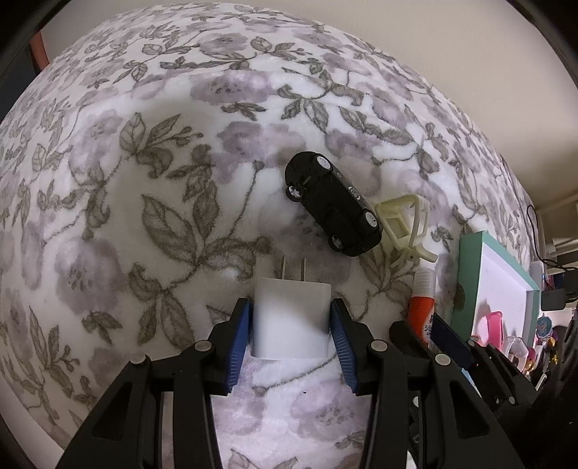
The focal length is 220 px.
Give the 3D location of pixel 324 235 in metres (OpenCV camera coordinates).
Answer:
(0.024, -0.008, 0.146)

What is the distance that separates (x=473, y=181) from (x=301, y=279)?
0.272m

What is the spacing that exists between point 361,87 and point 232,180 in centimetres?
18.9

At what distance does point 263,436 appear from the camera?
109mm

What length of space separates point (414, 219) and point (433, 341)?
10.1 cm

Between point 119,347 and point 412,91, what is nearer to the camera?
point 119,347

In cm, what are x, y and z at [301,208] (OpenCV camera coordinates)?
(0.9, -2.6, 14.6)

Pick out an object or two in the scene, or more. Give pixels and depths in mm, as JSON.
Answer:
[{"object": "floral blanket", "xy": [108, 217], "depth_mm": 115}, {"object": "charger", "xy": [291, 318], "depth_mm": 107}]

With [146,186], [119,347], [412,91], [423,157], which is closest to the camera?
[119,347]

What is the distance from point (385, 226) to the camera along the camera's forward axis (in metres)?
0.130

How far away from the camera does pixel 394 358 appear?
0.221 feet

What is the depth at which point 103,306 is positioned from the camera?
0.104 meters

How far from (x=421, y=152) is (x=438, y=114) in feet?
0.436

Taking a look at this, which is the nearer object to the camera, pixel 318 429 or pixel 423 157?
pixel 318 429

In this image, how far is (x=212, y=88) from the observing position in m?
0.150

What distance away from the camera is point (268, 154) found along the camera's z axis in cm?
15.0

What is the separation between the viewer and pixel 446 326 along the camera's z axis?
0.129 m

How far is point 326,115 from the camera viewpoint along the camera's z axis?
16.9cm
